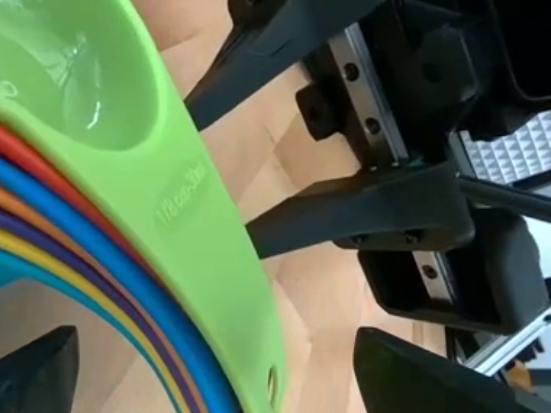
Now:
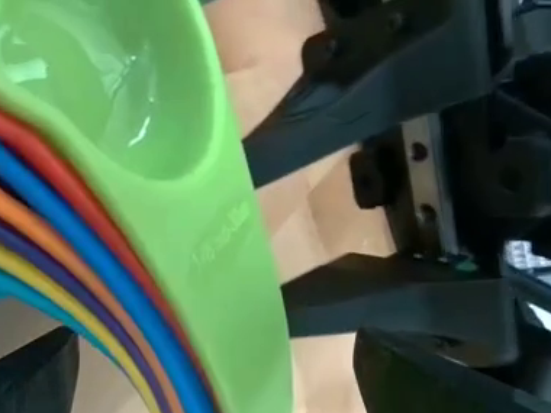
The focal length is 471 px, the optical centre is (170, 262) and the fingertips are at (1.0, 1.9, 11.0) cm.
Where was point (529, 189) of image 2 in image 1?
[450, 77]
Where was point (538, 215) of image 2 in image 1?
[463, 99]
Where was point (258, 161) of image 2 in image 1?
[199, 110]
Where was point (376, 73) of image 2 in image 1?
[290, 2]
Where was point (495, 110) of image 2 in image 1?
[407, 17]
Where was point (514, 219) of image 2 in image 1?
[445, 110]
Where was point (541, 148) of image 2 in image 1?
[449, 38]
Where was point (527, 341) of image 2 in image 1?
[477, 223]
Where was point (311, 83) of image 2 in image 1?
[242, 33]
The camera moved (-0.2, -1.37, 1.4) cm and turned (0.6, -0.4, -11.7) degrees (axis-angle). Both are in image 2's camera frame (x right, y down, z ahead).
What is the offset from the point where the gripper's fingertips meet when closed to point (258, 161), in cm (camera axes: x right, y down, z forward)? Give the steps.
Match in image 1: (199, 110)
Lens distortion: small
With the camera's turn undone = (199, 110) rotated by (-0.6, 0.4, 11.7) degrees = (232, 125)
Disparity in y = 125 - 161 = -36 px
Pixels from centre = 125 - 262 = -137 px
Depth = (focal length × move down - pixels from centre × move ahead) / disparity = (471 × (-1.37) - (-137) × 1.4) / (-36) = (-645.27 - (-191.8)) / (-36) = -453.47 / (-36) = 12.6 cm
Right of the camera = (x - centre x) × depth / focal length = (258 - 170) × 12.6 / 471 = 2.4 cm
Down from the camera = (y - centre y) × depth / focal length = (161 - 262) × 12.6 / 471 = -2.7 cm
Offset = (right, down, depth) - fingertips = (2.4, -2.7, 12.6) - (1.0, 1.9, 11.0) = (1.4, -4.6, 1.6) cm
If I closed now, would that point be between the fingertips? no
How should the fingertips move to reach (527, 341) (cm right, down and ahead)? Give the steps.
Match in image 1: (477, 223)
Lens distortion: small
With the camera's turn undone = (477, 223) rotated by (-0.6, 0.4, 11.7) degrees = (483, 291)
Disparity in y = 291 - 341 = -50 px
Pixels from centre = 291 - 262 = 29 px
Depth = (focal length × move down - pixels from centre × move ahead) / disparity = (471 × (-1.37) - 29 × 1.4) / (-50) = (-645.27 - 40.6) / (-50) = -685.87 / (-50) = 13.7 cm
Right of the camera = (x - centre x) × depth / focal length = (527 - 170) × 13.7 / 471 = 10.4 cm
Down from the camera = (y - centre y) × depth / focal length = (341 - 262) × 13.7 / 471 = 2.3 cm
Offset = (right, down, depth) - fingertips = (10.4, 2.3, 13.7) - (1.0, 1.9, 11.0) = (9.4, 0.4, 2.7) cm
If I closed now, would that point be between the fingertips? no
